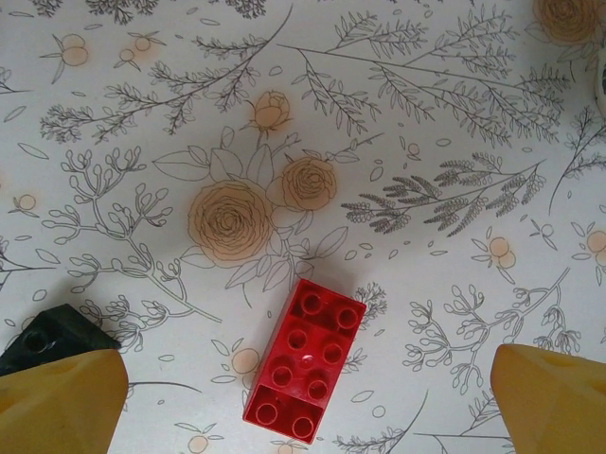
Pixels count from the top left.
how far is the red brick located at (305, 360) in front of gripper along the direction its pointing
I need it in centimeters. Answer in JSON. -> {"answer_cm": 4.7}
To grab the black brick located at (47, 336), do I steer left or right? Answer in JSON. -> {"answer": "left"}
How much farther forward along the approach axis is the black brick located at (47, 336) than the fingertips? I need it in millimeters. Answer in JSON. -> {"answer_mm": 41}
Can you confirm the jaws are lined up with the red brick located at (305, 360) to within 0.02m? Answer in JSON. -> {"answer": false}
